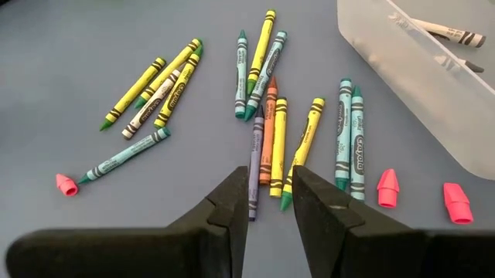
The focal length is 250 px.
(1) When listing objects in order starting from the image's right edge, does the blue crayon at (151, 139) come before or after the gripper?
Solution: after
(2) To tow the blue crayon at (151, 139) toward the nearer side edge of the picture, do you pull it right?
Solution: no
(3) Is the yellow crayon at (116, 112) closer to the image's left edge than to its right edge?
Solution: yes
